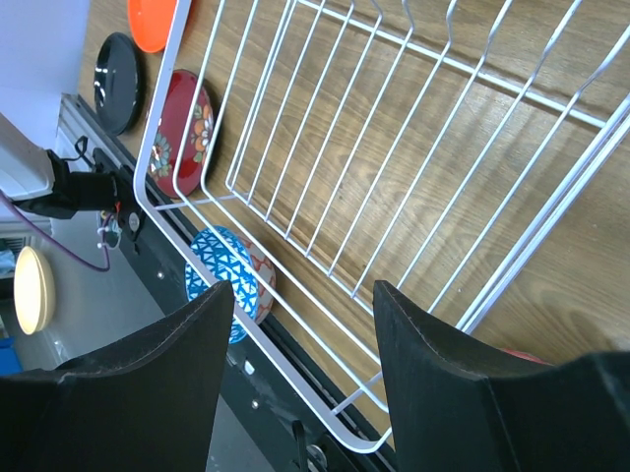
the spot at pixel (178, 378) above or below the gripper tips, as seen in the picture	below
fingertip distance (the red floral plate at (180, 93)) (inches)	16.7
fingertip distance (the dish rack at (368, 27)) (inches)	10.3
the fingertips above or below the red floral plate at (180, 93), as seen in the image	below
